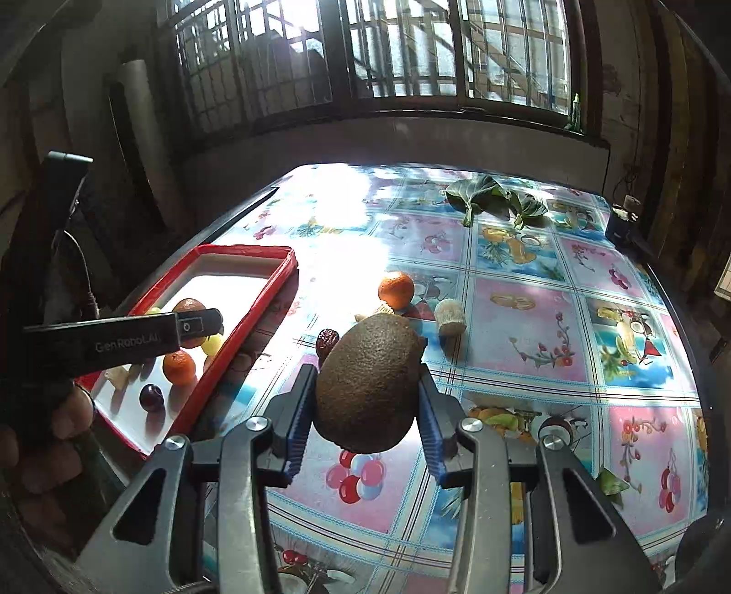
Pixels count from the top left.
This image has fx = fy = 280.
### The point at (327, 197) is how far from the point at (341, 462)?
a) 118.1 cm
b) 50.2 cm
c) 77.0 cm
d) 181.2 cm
b

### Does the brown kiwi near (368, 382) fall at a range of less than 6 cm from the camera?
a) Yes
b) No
b

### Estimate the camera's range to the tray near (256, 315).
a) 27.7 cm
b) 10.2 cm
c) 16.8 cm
a

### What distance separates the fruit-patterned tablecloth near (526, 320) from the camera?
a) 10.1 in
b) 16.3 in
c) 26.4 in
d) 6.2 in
a

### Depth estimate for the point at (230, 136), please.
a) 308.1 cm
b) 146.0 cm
b

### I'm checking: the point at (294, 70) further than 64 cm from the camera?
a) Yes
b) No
a

